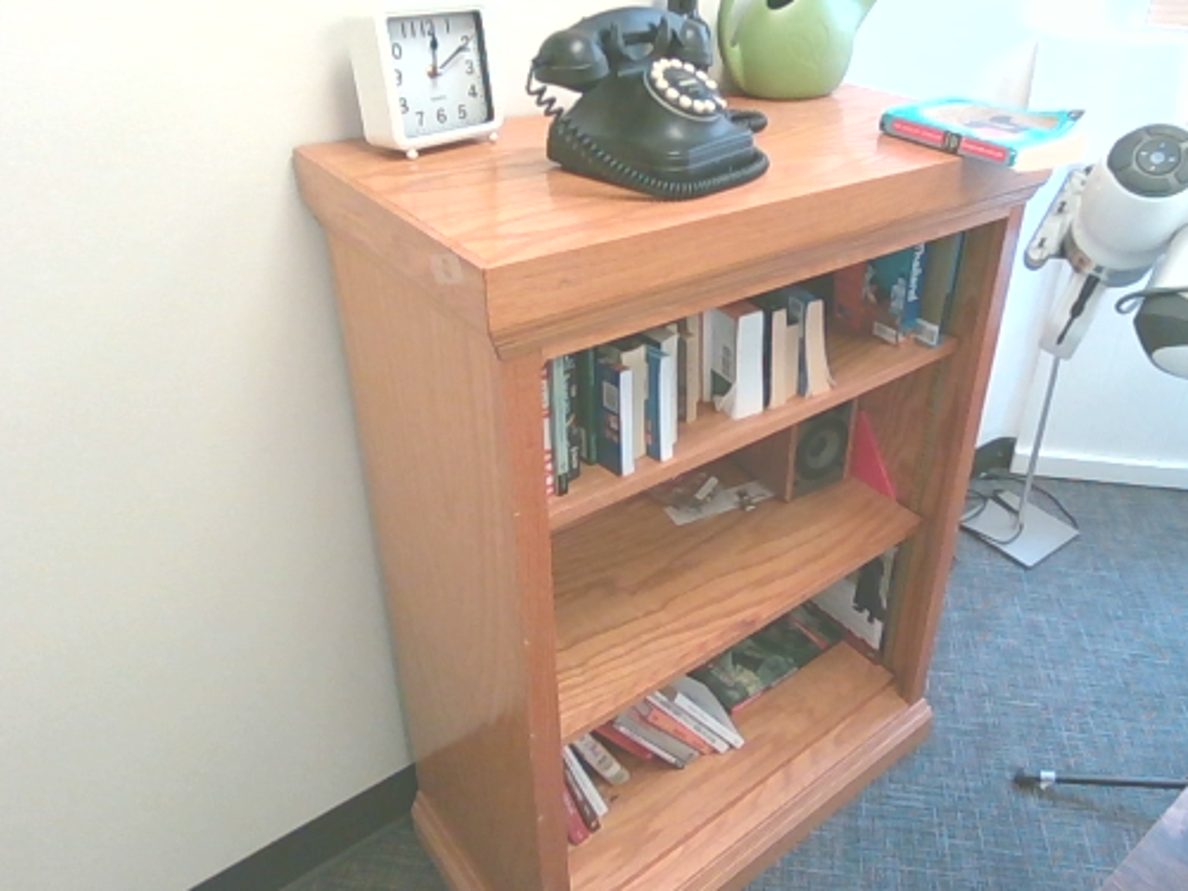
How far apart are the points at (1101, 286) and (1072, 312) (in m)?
0.047
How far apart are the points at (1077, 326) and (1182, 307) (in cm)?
15.5
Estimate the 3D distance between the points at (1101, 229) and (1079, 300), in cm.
10.4
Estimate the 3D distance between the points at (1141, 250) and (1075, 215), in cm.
7.7
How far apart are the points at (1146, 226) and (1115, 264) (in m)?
0.085
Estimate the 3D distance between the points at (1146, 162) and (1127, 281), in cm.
16.6
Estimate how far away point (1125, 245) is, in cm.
79.9
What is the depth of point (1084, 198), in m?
0.803
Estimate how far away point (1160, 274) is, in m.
0.783
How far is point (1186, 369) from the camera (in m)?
0.764
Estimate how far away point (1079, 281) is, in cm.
90.5
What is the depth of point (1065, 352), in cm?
93.8
